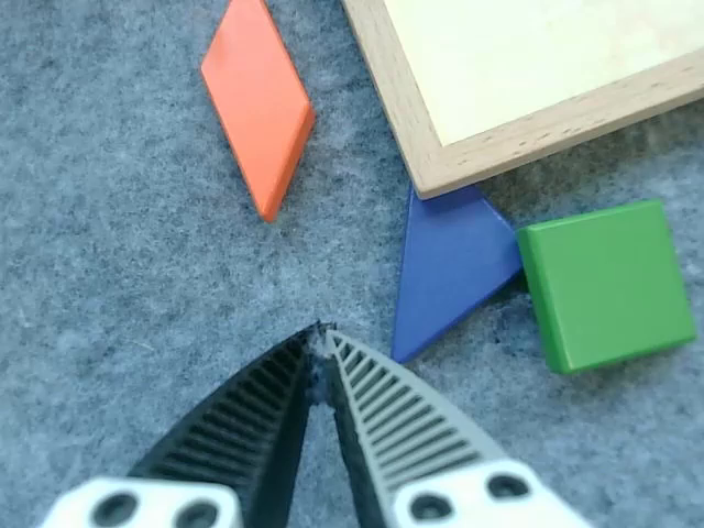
depth reading for the spot at (x=273, y=153) = 13.3 cm
deeper of the spot at (x=136, y=488) and the spot at (x=477, y=296) = the spot at (x=477, y=296)
the spot at (x=92, y=128) compared to the spot at (x=510, y=221), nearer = the spot at (x=510, y=221)
estimated 3D distance, the spot at (x=92, y=128) to the spot at (x=136, y=488) = 12.8 cm
camera range to the spot at (x=593, y=393) = 12.5 cm
depth at the spot at (x=672, y=373) = 12.2 cm
